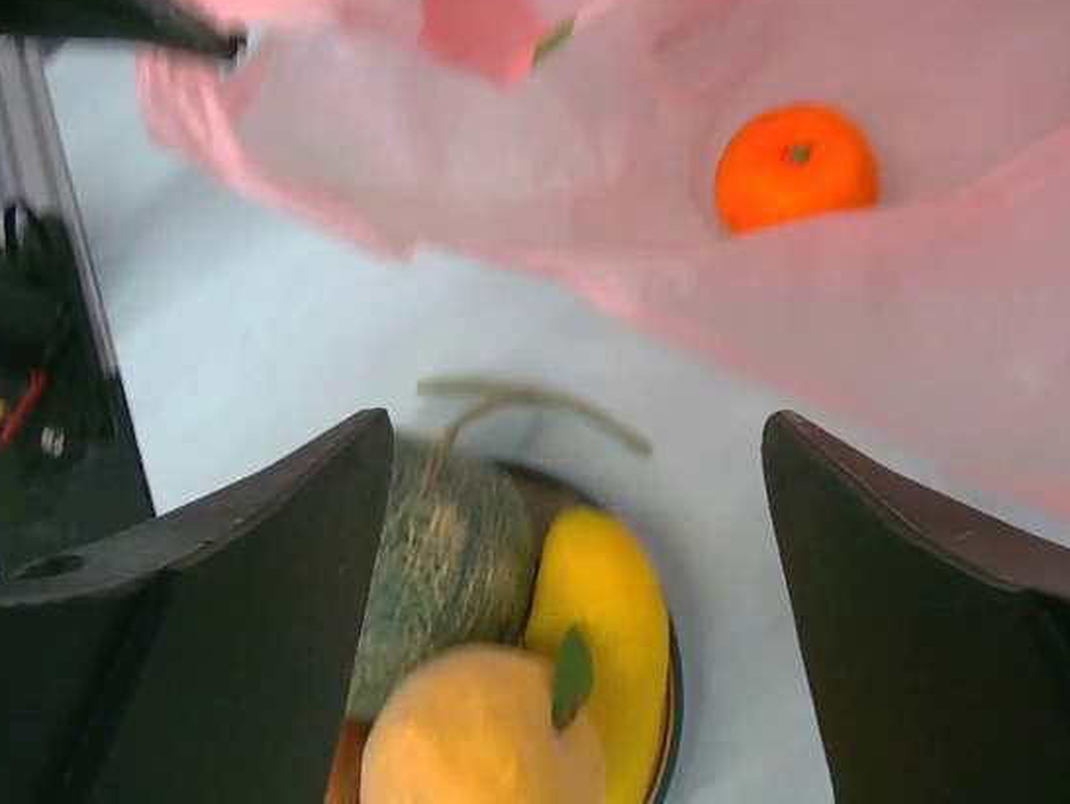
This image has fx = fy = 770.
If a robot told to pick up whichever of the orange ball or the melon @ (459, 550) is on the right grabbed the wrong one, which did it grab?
the melon
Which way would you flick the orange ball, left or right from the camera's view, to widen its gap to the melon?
right
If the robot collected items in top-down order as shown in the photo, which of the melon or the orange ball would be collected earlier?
the orange ball
